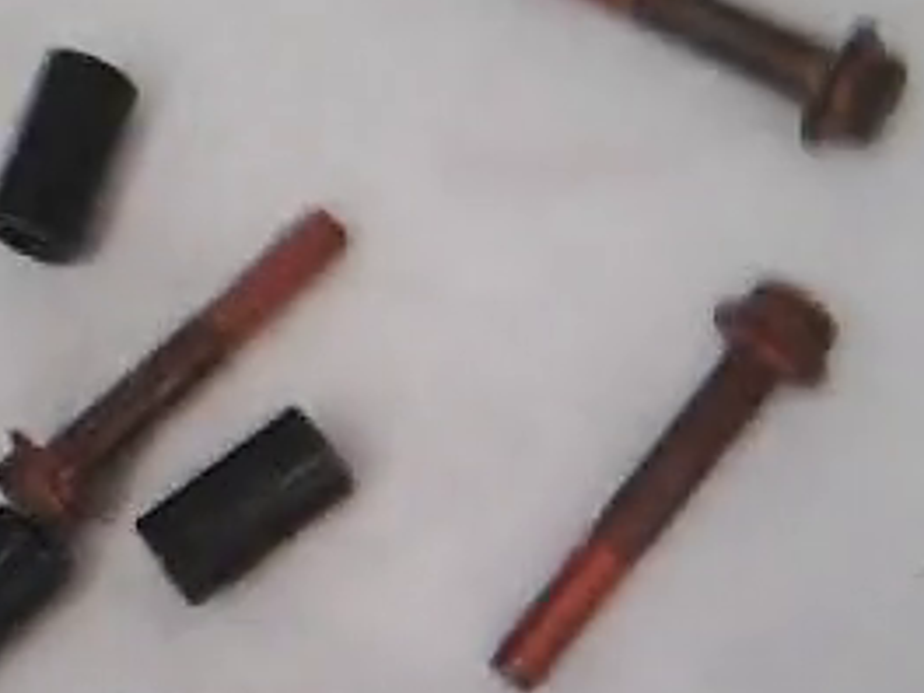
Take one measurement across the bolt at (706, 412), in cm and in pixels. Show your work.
Actual size ≈ 6.0 cm
Endpoints: (533, 603), (812, 298)
Size in pixels = sqrt((812 - 533)^2 + (603 - 298)^2) = 413 px
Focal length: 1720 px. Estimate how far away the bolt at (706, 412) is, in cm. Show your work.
Depth = focal length * actual size / size in pixels = 1720 * 6.0 / 413 = 25.0 cm
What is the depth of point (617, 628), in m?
0.26
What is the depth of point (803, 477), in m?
0.26
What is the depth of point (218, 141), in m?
0.29
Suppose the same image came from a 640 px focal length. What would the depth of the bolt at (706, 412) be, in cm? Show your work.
Depth = focal length * actual size / size in pixels = 640 * 6.0 / 413 = 9.3 cm
